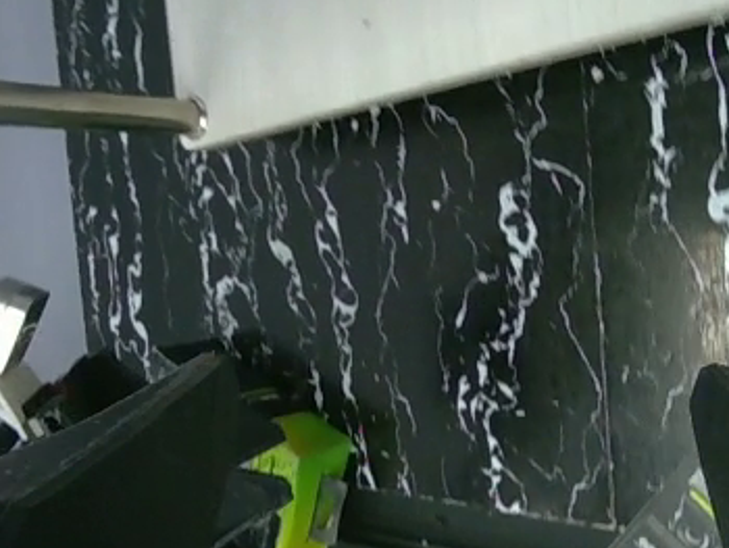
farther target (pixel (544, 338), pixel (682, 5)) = Pixel (544, 338)
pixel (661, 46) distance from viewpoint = 0.407 m
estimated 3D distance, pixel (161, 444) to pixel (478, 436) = 0.416 m
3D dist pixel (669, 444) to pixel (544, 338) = 0.094 m
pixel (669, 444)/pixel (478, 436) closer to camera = Pixel (669, 444)
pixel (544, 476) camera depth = 0.482 m
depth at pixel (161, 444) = 0.120 m
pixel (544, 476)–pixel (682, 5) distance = 0.281 m
